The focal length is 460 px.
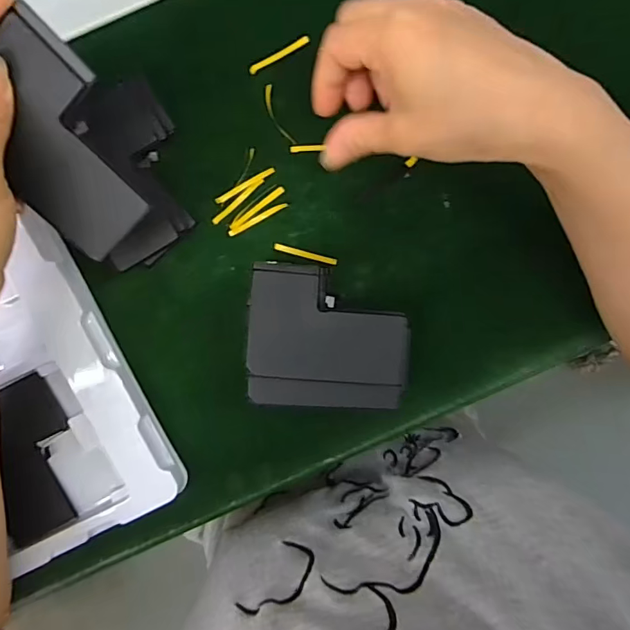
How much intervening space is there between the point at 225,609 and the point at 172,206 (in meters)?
0.223

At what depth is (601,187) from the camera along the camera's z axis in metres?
0.212

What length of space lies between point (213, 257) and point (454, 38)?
171mm

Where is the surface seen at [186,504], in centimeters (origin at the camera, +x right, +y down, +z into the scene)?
(-8.3, 12.3, 29.9)

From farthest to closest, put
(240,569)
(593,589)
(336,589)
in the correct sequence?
(240,569), (336,589), (593,589)

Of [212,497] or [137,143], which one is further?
[212,497]

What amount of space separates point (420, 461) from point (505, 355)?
0.287ft

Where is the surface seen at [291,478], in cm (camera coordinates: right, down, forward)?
(-1.5, 10.6, 30.0)

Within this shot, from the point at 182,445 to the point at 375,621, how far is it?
0.153 metres

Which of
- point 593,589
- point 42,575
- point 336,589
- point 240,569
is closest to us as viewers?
point 593,589

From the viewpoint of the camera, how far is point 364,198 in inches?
11.34

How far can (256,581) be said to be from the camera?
0.805ft

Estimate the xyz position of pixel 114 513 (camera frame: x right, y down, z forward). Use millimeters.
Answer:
(-123, 122, 285)

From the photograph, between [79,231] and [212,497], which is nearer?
[79,231]

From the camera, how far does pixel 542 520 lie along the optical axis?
23.7cm

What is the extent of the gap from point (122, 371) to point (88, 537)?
10.6 cm

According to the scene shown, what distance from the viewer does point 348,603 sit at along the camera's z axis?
0.726 feet

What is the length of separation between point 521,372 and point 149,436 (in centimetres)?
23.7

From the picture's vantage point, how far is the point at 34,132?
0.205m

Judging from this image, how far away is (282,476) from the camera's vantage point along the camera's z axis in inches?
11.74

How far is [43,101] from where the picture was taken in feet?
0.660

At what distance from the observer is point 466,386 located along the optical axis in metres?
0.301

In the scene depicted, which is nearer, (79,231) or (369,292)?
(79,231)
